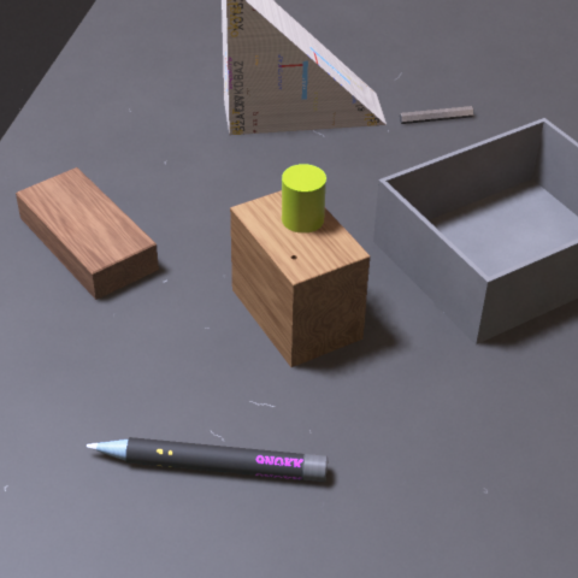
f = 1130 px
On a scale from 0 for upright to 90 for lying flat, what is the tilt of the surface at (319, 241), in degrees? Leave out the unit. 90
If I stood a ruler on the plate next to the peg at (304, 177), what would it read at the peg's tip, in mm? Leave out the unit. 35
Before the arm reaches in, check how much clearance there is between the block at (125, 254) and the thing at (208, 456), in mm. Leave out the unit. 135
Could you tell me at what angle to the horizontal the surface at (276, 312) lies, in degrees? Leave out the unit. 90
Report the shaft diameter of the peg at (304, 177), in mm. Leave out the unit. 28
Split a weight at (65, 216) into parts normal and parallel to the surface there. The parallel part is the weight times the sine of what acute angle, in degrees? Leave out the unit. 0
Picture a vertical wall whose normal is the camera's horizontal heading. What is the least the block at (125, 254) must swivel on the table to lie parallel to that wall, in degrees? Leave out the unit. 52
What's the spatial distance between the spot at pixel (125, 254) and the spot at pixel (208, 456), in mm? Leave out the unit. 181
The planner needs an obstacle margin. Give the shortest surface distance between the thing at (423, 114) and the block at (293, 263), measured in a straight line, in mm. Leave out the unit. 197
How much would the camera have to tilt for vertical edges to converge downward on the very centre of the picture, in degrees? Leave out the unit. 47
